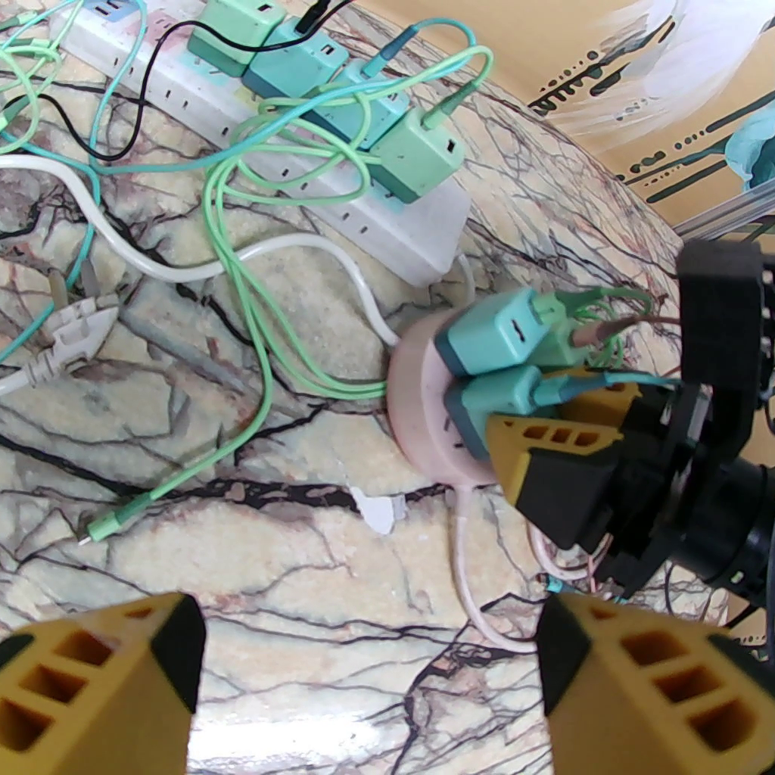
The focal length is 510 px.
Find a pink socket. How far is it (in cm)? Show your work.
Position in the image: (418, 381)
Endpoints: (412, 326), (451, 486)
Size in pixels = √((451 − 412)² + (486 − 326)²) = 165 px
Physical size ≈ 8.8 cm
Distance = focal length × physical size / size in pixels = 510 × 8.8 / 165 = 27.2 cm
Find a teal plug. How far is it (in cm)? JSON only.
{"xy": [418, 157], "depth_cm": 24.9}
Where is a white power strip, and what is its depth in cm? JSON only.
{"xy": [415, 238], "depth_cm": 27.9}
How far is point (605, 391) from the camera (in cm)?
21.7
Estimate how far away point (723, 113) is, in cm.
47.5
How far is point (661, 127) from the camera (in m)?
0.53
